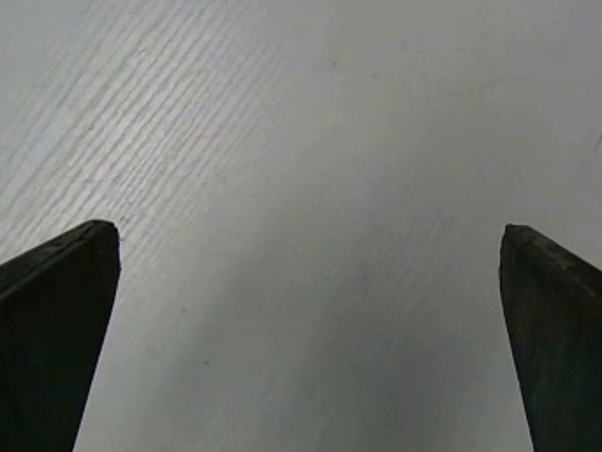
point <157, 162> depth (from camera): 33.7cm.
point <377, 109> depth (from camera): 35.0cm.
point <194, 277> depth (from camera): 34.1cm.
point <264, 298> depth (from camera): 34.5cm.
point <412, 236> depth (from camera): 35.3cm.
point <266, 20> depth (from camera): 34.2cm.
